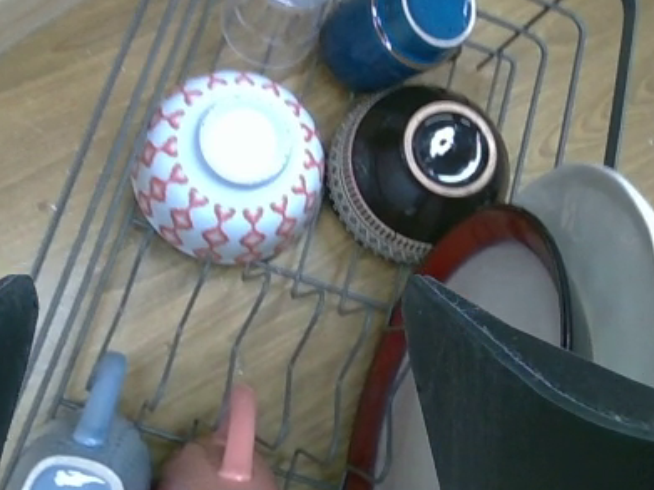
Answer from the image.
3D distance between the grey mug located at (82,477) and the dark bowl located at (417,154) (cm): 23
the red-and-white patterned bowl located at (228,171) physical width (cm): 10
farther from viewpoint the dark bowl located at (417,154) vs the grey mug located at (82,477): dark bowl
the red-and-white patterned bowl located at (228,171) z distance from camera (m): 0.34
